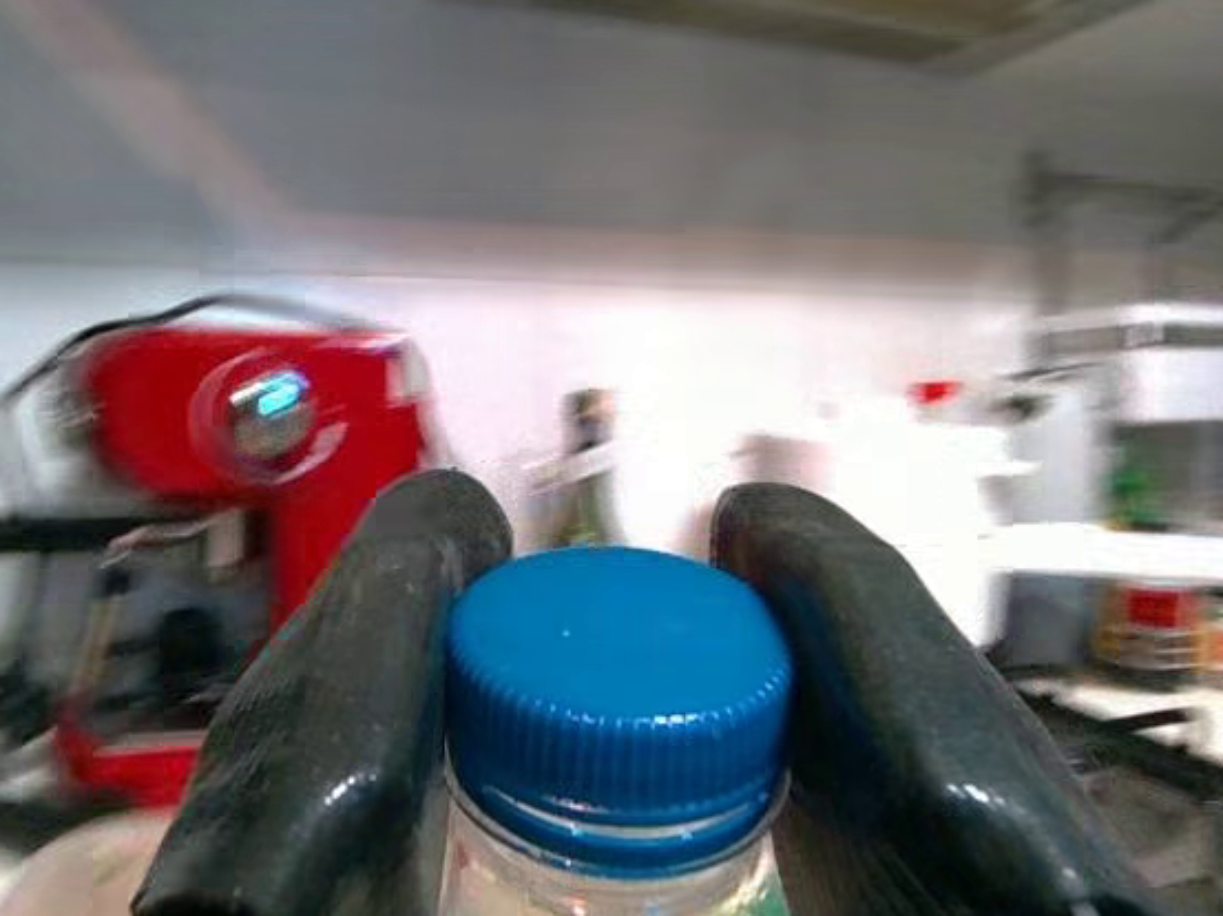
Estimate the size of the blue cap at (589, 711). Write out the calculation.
Physical span ~ 2.6 cm
Edges: (447, 711), (786, 711)
Span in pixels = 786 - 447 = 339 px
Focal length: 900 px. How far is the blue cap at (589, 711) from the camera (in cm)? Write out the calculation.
Distance from the camera = focal length * physical span / span in pixels = 900 * 2.6 / 339 = 6.9 cm
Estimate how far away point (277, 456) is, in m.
0.496
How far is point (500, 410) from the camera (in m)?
0.784
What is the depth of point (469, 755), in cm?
6.9
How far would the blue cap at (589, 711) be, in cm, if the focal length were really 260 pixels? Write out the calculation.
Distance from the camera = focal length * physical span / span in pixels = 260 * 2.6 / 339 = 2.0 cm
